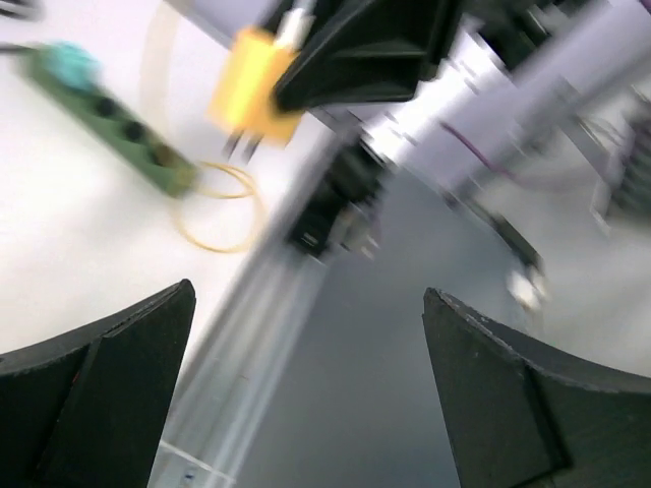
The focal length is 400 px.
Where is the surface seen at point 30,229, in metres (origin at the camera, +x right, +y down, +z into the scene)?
(-0.310, -0.018, 0.415)

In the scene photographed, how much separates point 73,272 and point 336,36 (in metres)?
0.38

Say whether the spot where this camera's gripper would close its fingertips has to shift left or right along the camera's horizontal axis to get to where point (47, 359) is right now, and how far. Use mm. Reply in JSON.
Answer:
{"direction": "left", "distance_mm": 49}

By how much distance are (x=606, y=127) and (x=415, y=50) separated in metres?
0.68

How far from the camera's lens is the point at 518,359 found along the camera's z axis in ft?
0.27

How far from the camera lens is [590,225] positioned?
91.7 centimetres

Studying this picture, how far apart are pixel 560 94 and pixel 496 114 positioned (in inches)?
4.26

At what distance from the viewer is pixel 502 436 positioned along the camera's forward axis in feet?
0.27

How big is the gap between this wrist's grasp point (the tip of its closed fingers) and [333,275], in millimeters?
454

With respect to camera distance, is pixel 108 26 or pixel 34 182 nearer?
pixel 34 182

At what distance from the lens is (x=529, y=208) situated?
0.94m

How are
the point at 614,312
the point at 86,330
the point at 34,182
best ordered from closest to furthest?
the point at 86,330 < the point at 34,182 < the point at 614,312

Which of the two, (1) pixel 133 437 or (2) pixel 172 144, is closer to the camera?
(1) pixel 133 437

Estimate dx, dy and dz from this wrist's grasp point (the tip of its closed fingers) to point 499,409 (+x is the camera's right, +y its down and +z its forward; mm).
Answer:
(43, 17, -65)

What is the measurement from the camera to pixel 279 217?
1.989 ft

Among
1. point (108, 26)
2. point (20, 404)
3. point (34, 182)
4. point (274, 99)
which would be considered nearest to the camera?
point (20, 404)

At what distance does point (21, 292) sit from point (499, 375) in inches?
17.68

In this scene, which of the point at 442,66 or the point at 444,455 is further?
the point at 444,455

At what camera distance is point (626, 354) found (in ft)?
3.72

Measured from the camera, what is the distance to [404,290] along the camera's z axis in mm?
668

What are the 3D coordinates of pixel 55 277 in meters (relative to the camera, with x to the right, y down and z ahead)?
(-0.277, 0.031, 0.406)

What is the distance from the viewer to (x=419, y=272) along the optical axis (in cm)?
70.9

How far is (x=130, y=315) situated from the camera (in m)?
0.11

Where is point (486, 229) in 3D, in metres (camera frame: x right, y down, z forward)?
(0.373, -0.040, 0.911)

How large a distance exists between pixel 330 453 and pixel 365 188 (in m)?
0.34

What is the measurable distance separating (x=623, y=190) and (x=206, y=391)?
59.3cm

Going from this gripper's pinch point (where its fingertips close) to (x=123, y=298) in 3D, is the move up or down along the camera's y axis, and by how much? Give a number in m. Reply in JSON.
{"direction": "down", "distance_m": 0.039}
